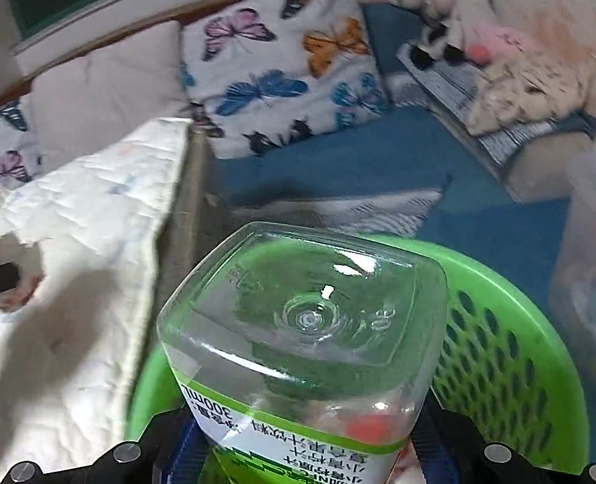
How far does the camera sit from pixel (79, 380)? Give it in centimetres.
22.4 centimetres
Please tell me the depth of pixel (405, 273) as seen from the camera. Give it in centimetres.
8.7 centimetres
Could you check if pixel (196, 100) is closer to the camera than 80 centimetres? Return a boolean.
false
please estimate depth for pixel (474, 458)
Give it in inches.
2.7 inches
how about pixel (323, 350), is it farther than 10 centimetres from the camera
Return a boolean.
false
